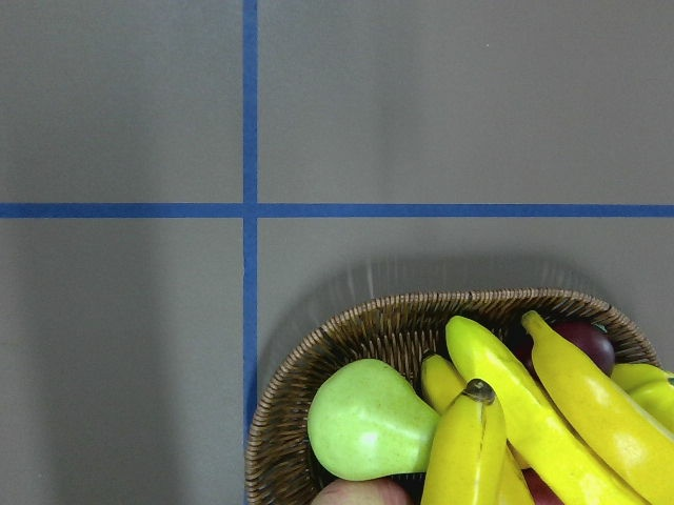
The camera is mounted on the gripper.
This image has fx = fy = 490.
3D distance between pixel [209, 250] and pixel [246, 94] (millimeters) = 112
3D distance between pixel [535, 136] and pixel [637, 141] (millimeters) = 89
3D distance between pixel [653, 380] and pixel [495, 325] (millimeters) = 105
pixel [637, 141] depth (millimeters) = 386
distance camera to pixel [483, 279] (millimeters) = 374
range to pixel [246, 94] (millimeters) = 337
pixel [209, 250] observed depth (millimeters) = 341
pixel [495, 325] camera depth (millimeters) = 365
